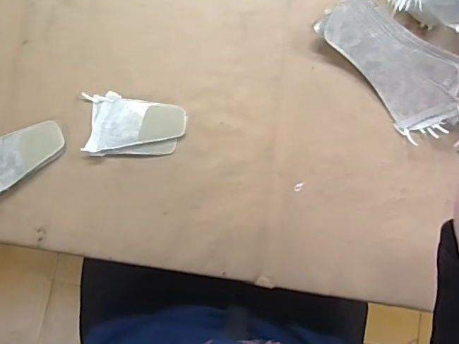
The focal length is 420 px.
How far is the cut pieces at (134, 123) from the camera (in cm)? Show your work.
Edge pixels: (90, 123), (186, 125)
Physical size ≈ 10.2 cm
Apparent size = √((186 - 90)² + (125 - 123)²) = 96 px
Distance from the camera = focal length · physical size / apparent size = 420 · 10.2 / 96 = 44.6 cm
